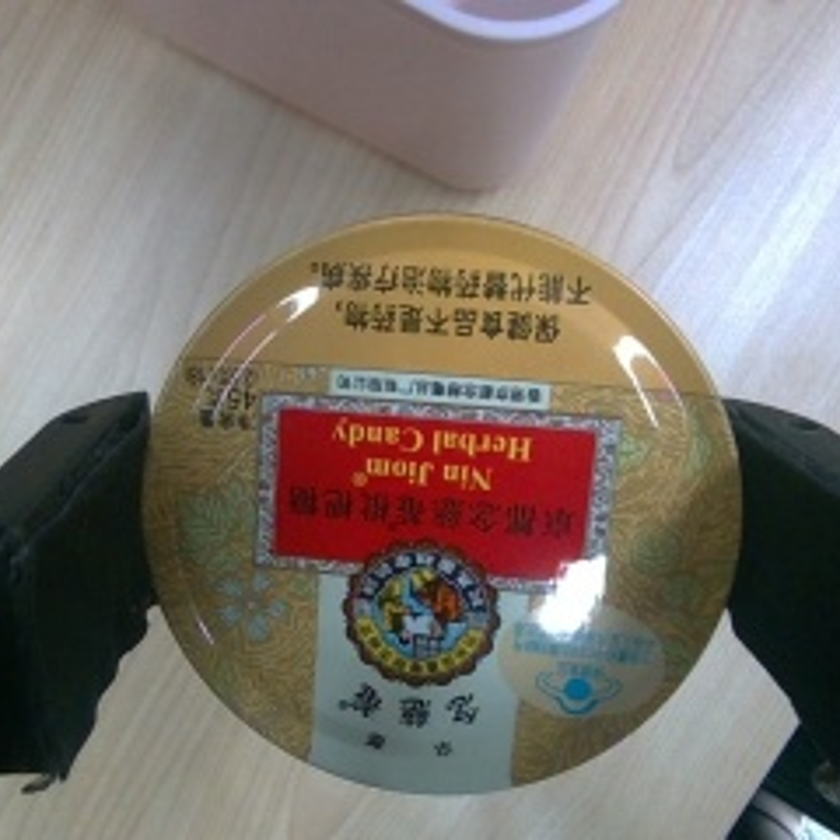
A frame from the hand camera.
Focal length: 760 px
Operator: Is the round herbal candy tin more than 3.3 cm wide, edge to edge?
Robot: Yes
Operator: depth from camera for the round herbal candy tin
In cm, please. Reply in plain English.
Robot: Looking through the camera, the round herbal candy tin is about 8.5 cm away.
